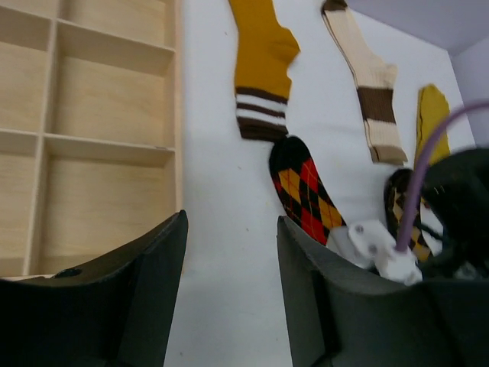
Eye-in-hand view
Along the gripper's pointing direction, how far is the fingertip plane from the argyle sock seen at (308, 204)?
5.9 in
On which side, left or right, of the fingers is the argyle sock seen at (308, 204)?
right
